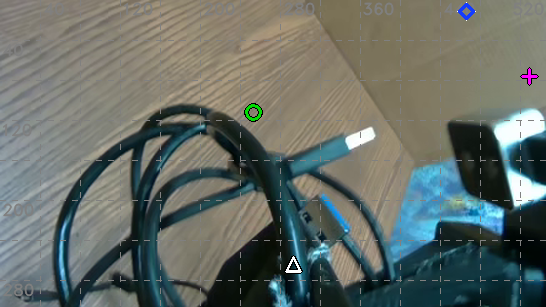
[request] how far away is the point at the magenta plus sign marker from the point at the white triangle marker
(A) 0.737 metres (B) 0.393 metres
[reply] (A) 0.737 metres
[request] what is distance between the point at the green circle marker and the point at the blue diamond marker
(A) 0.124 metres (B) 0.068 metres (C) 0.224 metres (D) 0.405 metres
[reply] (D) 0.405 metres
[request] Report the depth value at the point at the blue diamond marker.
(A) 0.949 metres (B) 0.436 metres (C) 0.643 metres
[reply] (C) 0.643 metres
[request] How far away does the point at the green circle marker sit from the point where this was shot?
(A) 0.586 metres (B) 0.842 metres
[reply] (A) 0.586 metres
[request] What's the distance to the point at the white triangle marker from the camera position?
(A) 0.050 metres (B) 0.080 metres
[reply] (B) 0.080 metres
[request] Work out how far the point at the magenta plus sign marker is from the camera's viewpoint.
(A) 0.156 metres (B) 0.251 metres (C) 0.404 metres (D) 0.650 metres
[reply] (D) 0.650 metres
